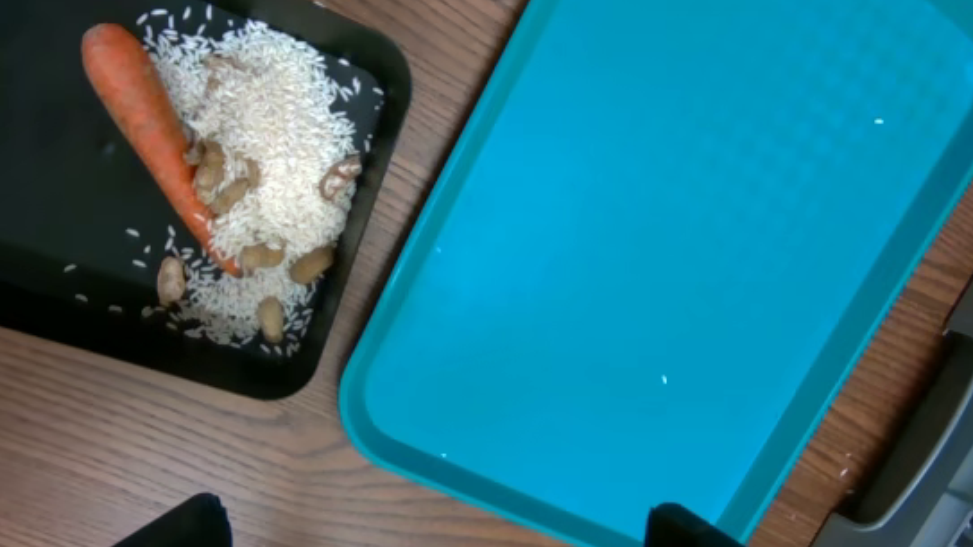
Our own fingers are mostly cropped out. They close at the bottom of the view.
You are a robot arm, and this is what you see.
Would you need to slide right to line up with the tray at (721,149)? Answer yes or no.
Yes.
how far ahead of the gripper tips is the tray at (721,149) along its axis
28.6 cm.
